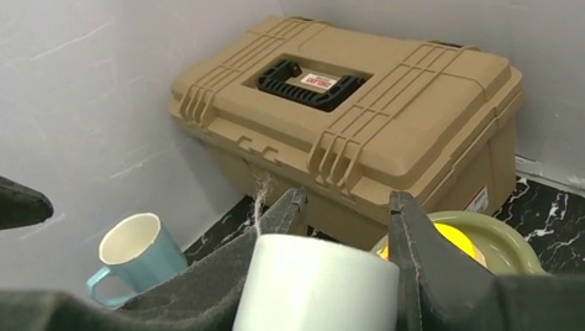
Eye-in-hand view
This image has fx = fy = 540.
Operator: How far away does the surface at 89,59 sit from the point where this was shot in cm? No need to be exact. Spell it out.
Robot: seventy-two centimetres
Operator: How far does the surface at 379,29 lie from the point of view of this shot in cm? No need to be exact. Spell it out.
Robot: seventy-seven centimetres
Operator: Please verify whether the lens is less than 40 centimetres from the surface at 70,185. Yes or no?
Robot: no
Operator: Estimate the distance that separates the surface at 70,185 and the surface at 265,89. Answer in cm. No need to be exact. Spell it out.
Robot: twenty-nine centimetres
